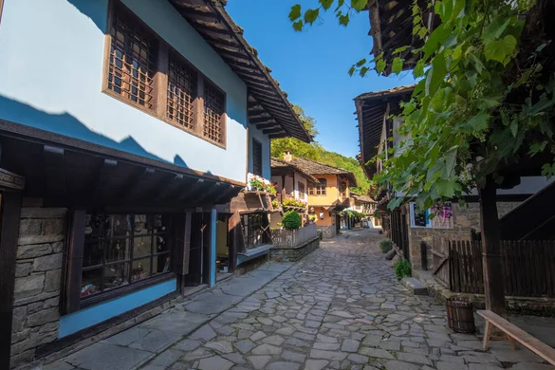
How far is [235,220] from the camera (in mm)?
9012

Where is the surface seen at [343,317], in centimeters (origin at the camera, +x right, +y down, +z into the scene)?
(134, 268, 587)

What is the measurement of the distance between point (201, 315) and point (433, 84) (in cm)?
587

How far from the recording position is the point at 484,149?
2.64 meters

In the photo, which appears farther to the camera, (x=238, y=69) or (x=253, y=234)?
(x=253, y=234)

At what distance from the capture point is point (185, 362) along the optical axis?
396 centimetres

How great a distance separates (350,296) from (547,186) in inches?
195

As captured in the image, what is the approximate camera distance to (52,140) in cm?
327

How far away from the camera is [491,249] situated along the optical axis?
4.51m

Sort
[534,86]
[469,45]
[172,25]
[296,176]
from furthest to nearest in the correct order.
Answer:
1. [296,176]
2. [172,25]
3. [534,86]
4. [469,45]

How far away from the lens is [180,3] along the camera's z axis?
5.45m

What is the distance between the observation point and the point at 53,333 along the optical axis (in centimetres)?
376

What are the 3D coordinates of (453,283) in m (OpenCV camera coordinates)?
(3.84, 2.14, 6.33)

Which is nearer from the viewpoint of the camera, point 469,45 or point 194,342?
point 469,45

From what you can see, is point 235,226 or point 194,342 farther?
point 235,226

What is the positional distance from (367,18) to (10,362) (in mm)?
5672

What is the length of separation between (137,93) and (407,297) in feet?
24.6

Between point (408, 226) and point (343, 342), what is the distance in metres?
5.61

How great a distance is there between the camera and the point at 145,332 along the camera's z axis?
4.78 meters

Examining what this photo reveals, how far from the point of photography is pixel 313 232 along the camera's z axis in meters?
17.9

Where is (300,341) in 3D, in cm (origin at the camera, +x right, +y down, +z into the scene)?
(37, 254, 472)

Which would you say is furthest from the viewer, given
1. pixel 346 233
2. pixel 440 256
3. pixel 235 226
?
pixel 346 233

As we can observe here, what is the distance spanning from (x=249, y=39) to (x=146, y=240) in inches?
189
